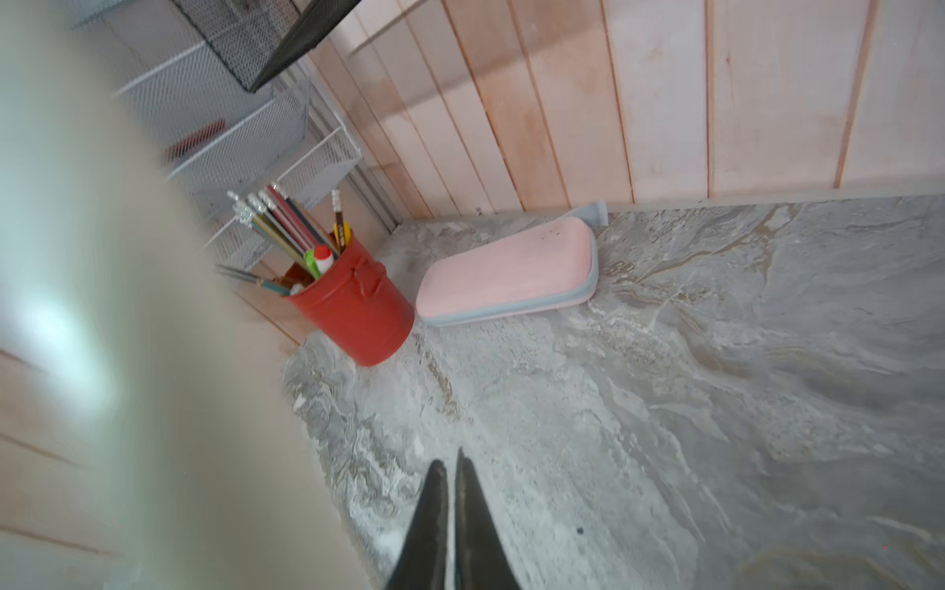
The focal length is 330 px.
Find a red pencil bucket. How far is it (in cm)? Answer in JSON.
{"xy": [356, 306], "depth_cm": 32.8}
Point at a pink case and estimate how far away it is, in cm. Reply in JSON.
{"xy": [533, 271], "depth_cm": 28.0}
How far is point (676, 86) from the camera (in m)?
0.265
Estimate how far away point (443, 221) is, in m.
0.523
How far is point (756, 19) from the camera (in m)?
0.218
